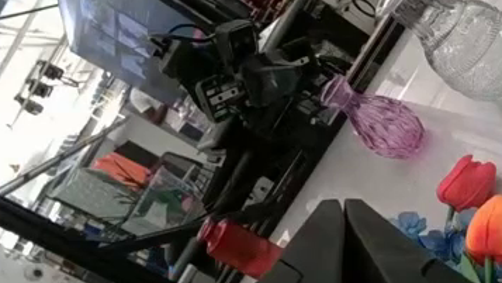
For the next grasp on the pink vase at (x=388, y=127), shift left or shift right?
Answer:
right
How much distance separates the camera from the pink vase at (x=388, y=127)? Answer in centimetres. A rough figure will do. Say it as you would aloud.
Answer:
forty-six centimetres
